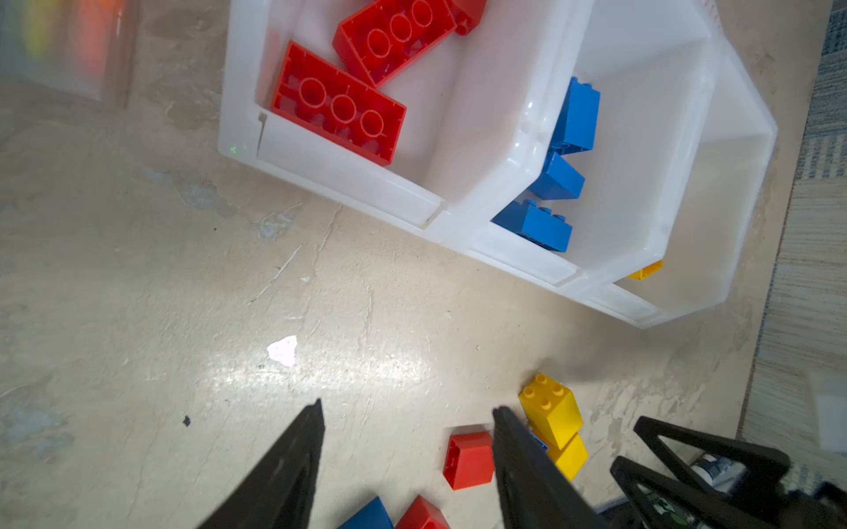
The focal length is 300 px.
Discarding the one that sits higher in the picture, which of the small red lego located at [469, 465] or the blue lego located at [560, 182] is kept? The small red lego.
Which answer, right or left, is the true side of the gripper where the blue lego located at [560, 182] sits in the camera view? Right.
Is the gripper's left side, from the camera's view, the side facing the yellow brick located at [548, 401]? No.
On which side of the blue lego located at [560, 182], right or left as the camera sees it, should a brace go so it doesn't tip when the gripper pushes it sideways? Right.
